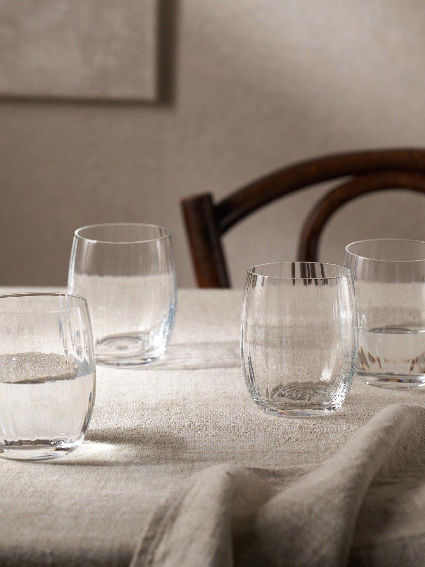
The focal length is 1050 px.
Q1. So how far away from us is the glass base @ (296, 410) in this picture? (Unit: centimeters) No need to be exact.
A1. Somewhere near 72 centimeters.

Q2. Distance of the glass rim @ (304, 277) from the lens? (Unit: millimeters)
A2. Somewhere near 731 millimeters.

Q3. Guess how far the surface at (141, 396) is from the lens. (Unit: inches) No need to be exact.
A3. Depth: 30 inches.

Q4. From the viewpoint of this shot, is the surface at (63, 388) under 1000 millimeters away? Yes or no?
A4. Yes

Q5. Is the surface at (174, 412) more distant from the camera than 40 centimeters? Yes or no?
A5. Yes

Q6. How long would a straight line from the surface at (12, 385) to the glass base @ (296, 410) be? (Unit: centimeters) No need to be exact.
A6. 20 centimeters

